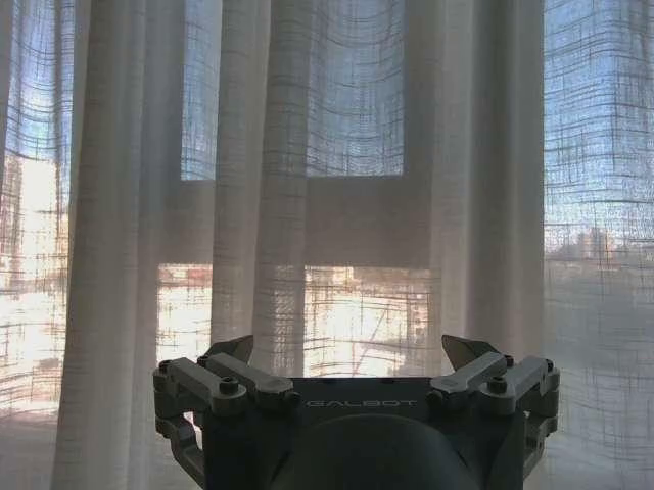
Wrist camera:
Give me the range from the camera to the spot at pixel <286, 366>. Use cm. Roughly 50.7 centimetres.
